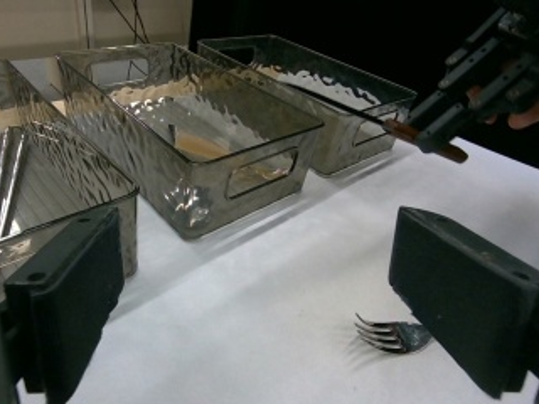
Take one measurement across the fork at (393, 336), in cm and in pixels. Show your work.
Real size ~ 4.9 cm
Opposite edges: (358, 331), (428, 342)
Size in pixels = sqrt((428 - 358)**2 + (342 - 331)**2) = 71 px
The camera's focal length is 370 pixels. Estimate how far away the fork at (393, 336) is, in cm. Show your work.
Depth = focal length * real size / size in pixels = 370 * 4.9 / 71 = 25.5 cm
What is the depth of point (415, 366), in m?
0.240
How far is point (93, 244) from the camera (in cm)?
8.1
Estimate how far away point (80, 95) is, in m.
0.376
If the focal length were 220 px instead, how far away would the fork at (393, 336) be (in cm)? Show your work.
Depth = focal length * real size / size in pixels = 220 * 4.9 / 71 = 15.2 cm
